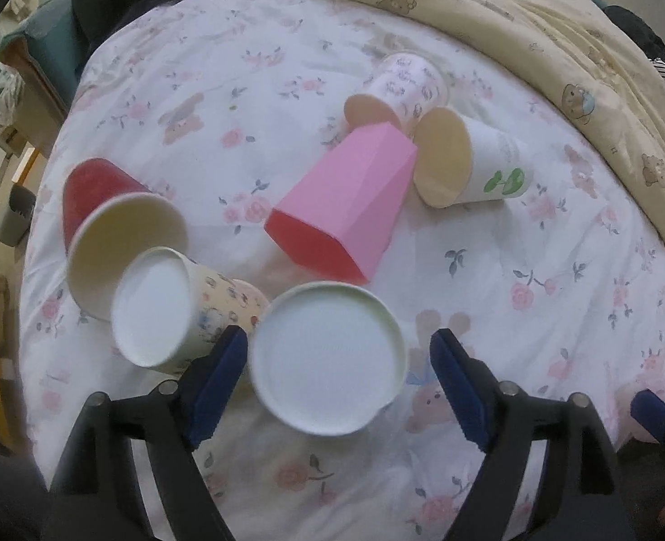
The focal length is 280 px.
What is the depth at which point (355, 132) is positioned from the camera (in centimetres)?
16.3

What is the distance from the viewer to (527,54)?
198 mm

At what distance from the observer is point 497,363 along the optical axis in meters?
0.155

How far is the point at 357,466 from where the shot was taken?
13.9 cm

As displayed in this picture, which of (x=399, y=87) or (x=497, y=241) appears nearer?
(x=399, y=87)

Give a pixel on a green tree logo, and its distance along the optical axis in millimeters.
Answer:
[514, 182], 162 millimeters

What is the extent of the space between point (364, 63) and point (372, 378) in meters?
0.315

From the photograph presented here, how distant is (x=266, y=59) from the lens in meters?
0.246

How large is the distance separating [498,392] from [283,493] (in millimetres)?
145

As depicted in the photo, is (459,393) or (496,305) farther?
(496,305)

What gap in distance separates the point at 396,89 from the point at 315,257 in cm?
13.0

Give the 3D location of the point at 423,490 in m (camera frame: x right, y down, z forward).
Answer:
(0.055, 0.137, 0.126)

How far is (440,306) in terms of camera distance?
0.564 feet

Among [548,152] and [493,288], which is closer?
[493,288]

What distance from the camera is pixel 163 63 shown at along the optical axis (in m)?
0.235

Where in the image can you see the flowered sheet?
(540, 257)

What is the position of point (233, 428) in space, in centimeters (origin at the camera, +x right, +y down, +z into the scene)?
(-6.2, 9.8, 14.6)

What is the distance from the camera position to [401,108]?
0.163 meters

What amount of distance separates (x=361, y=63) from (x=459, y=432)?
35.4 cm
